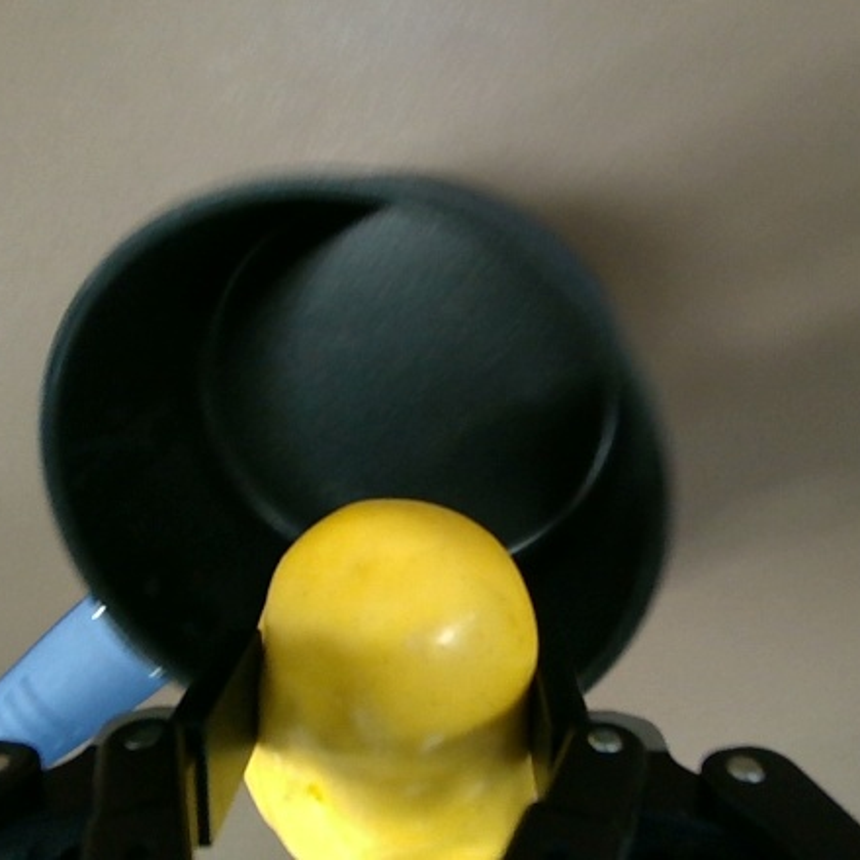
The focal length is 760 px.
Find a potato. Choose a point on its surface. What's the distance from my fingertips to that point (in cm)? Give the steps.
Where the fingertips would meet: at (398, 669), depth ≈ 16.4 cm
Potato: at (393, 675), depth ≈ 13.3 cm
Forward = object depth − fingertip depth = 13.3 − 16.4 = -3.1 cm
Right of the fingertips ≈ 0.1 cm
Down from the fingertips ≈ -1.0 cm
Distance = √(forward² + right² + down²) = √((-3.1)² + 0.1² + (-1.0)²) = 3.3 cm
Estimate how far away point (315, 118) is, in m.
0.25
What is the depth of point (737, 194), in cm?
23.9
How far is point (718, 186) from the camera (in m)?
0.24
